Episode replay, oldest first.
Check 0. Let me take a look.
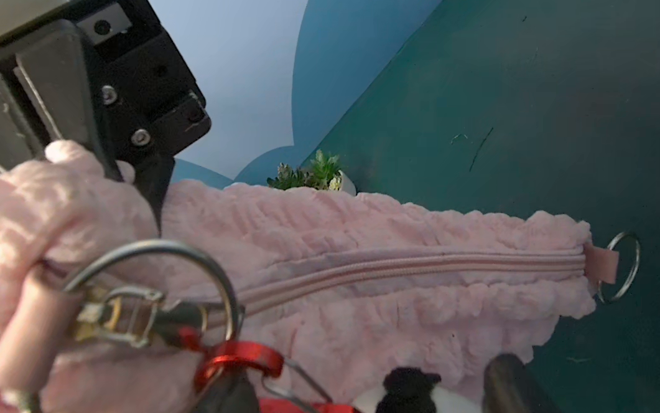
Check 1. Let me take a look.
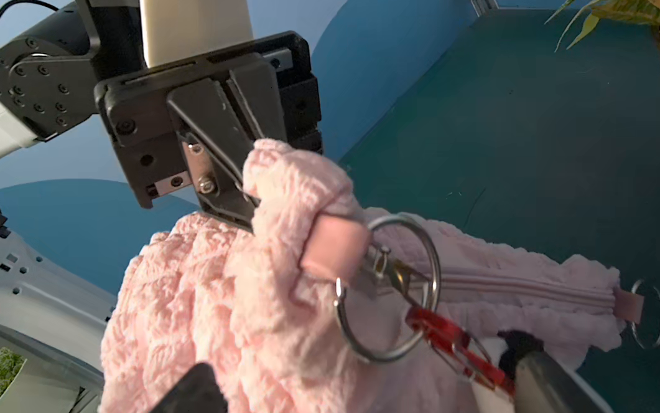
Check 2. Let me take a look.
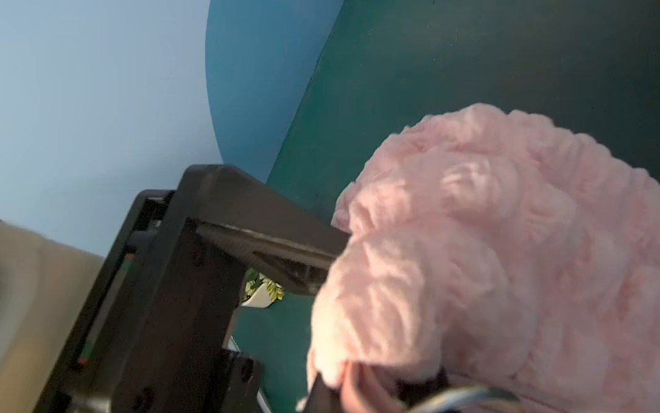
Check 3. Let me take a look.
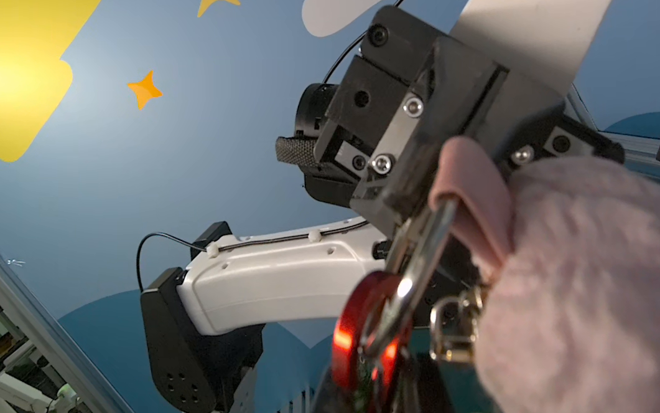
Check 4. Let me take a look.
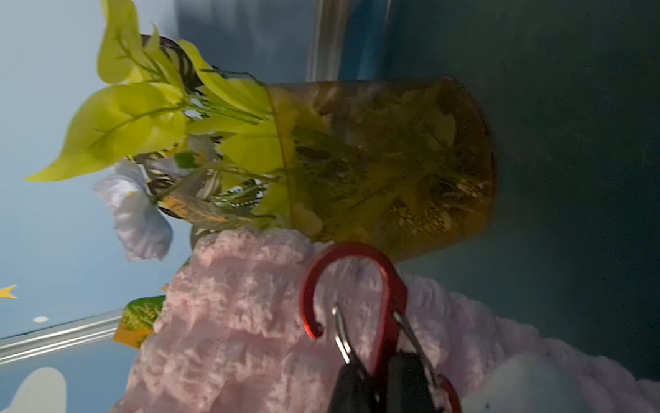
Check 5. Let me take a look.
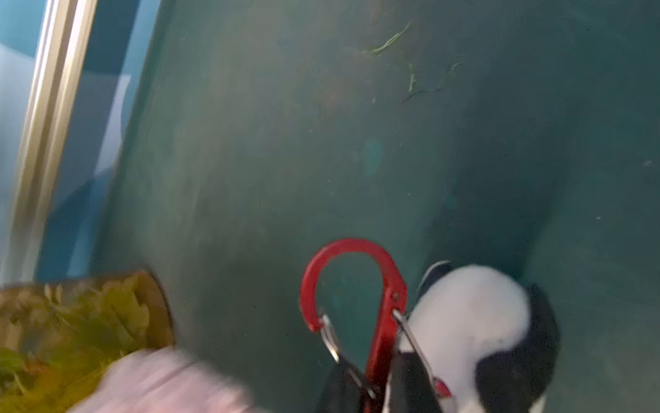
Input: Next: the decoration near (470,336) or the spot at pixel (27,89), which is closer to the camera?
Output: The decoration near (470,336)
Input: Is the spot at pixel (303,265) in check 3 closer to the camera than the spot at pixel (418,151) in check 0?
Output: Yep
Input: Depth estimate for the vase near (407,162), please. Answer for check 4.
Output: 31.8cm
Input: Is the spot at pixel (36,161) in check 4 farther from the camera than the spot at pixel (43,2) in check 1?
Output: Nope
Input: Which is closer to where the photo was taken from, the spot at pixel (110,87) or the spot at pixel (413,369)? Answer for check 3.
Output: The spot at pixel (413,369)
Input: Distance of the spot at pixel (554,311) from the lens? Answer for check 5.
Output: 17.6cm
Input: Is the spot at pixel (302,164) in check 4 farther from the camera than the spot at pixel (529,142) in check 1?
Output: Nope
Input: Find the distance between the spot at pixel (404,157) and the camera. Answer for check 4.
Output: 31.9cm
